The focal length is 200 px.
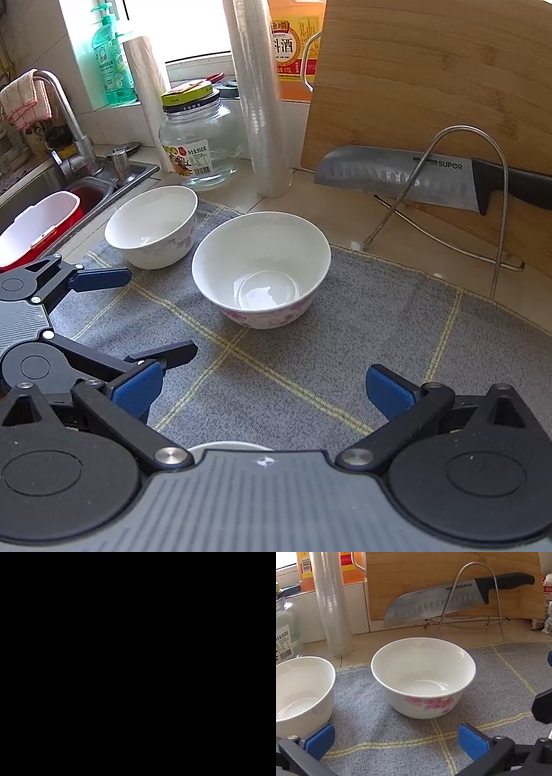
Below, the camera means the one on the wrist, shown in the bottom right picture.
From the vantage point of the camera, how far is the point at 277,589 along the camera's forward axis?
0.262 metres

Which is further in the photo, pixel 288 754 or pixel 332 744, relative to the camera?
pixel 332 744

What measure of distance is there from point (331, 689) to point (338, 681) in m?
0.092

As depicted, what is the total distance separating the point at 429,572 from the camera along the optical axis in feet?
1.036

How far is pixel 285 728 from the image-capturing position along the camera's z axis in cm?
15.4

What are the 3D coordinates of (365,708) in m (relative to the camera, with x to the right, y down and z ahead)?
(-0.055, 0.051, 0.226)

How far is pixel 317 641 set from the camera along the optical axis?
39.4 cm

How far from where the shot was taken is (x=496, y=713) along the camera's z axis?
22.3 centimetres

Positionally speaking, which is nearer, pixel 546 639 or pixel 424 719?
pixel 424 719

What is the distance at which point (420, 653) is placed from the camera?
25.9 centimetres

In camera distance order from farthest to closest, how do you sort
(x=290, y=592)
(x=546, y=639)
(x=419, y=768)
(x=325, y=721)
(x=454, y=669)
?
(x=546, y=639) → (x=290, y=592) → (x=454, y=669) → (x=325, y=721) → (x=419, y=768)

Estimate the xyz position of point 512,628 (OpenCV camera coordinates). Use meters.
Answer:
(0.229, -0.085, 0.434)

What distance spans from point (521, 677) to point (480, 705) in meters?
0.098

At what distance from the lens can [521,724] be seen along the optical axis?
207 millimetres

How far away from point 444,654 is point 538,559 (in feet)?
1.062

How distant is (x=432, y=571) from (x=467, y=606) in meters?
0.082

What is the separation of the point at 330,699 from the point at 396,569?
23.1 cm

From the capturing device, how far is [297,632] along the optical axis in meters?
0.306

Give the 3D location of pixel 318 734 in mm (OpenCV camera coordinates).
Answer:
(-55, 40, 104)

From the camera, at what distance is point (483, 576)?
32.3 cm

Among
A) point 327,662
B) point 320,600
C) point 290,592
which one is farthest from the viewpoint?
point 290,592

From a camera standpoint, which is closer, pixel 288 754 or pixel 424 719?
pixel 288 754

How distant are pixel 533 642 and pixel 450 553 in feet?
0.801
